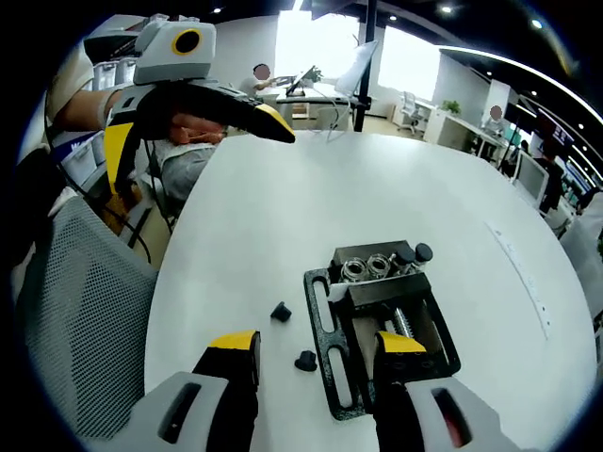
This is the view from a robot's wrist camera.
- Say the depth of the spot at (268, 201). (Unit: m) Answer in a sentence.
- Looking through the camera, the spot at (268, 201) is about 0.292 m away.
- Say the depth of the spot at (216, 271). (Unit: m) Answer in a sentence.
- Looking through the camera, the spot at (216, 271) is about 0.203 m away.
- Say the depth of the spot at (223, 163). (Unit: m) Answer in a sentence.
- Looking through the camera, the spot at (223, 163) is about 0.387 m away.
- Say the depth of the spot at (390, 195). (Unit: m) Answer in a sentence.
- Looking through the camera, the spot at (390, 195) is about 0.321 m away.
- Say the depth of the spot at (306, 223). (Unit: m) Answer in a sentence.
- Looking through the camera, the spot at (306, 223) is about 0.262 m away.
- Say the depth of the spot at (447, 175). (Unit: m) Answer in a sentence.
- Looking through the camera, the spot at (447, 175) is about 0.418 m away.
